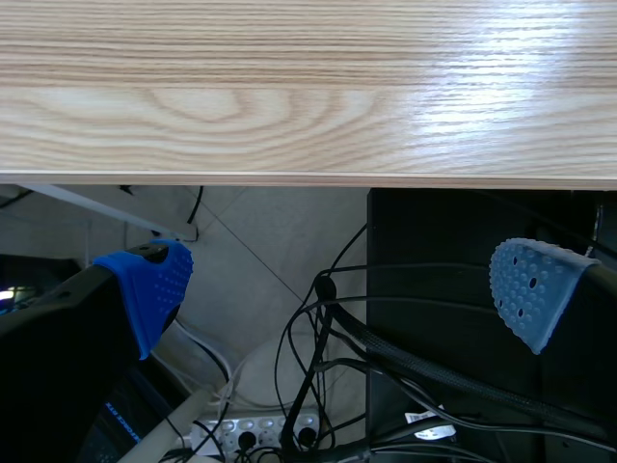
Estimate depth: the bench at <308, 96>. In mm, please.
149 millimeters
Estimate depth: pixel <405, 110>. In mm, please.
148 millimeters
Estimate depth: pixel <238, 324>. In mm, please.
890 millimeters
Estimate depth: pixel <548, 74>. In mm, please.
149 millimeters
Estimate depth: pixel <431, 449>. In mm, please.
345 millimeters
